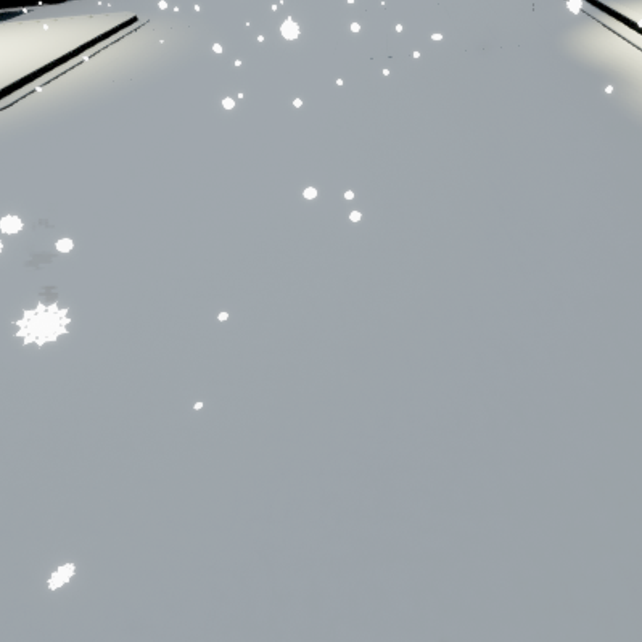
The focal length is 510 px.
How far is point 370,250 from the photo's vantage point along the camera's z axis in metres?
6.06

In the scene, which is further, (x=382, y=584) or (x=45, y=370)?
(x=45, y=370)

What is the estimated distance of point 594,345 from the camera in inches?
173

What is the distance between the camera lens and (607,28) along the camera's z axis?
11.6 m

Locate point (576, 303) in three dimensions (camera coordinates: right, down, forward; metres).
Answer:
(2.54, -0.17, 4.80)

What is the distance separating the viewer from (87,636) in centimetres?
359

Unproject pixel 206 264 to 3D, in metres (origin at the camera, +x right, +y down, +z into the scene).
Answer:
(-1.33, -0.71, 6.41)

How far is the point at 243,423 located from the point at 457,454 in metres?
1.77

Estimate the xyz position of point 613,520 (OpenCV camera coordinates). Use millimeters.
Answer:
(1944, 1314, 3323)

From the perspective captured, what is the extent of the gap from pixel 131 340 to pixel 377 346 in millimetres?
2533

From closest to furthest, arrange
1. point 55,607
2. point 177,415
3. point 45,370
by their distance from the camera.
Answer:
point 55,607 → point 177,415 → point 45,370

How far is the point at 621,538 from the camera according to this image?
10.6 feet

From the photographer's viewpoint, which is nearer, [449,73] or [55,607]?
[55,607]

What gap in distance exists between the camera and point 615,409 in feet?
12.8

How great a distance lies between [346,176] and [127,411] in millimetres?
4481

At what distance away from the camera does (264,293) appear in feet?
19.0

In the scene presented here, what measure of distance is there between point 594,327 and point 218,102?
30.7 feet

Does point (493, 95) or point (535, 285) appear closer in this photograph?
point (535, 285)

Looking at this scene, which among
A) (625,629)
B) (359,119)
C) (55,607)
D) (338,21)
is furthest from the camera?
(338,21)

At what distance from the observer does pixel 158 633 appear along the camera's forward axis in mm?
3514

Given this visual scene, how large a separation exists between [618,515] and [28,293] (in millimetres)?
6454

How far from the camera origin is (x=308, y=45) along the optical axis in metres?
13.8

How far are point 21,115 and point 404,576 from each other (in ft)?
42.1
